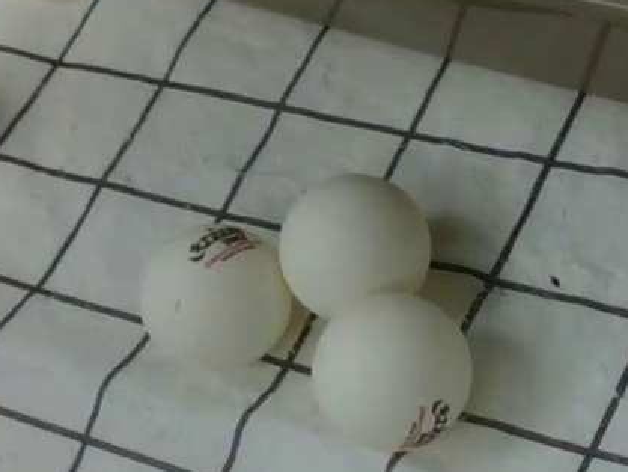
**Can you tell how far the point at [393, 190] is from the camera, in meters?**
It's roughly 0.366m from the lens.

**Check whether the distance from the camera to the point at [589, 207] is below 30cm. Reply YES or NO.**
NO

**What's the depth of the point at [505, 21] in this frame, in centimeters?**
36.2cm.

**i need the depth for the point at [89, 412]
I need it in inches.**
The point at [89, 412] sits about 15.9in away.

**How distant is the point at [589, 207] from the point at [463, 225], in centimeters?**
That's roughly 3.7cm.

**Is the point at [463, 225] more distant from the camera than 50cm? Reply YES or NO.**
NO

